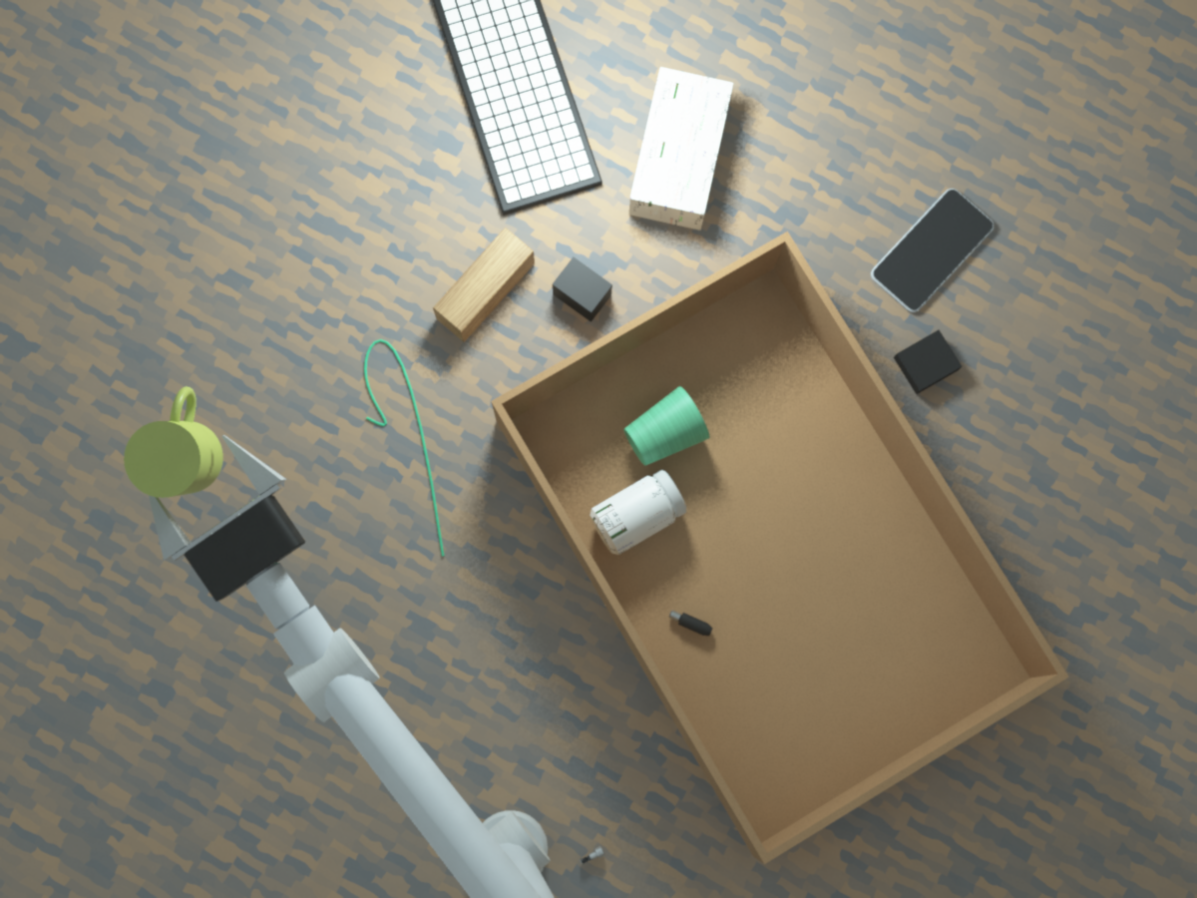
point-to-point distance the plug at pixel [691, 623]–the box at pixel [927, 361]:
0.4 meters
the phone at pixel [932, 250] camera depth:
2.1 meters
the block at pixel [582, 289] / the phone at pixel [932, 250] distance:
0.4 meters
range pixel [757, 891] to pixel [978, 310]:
0.8 meters
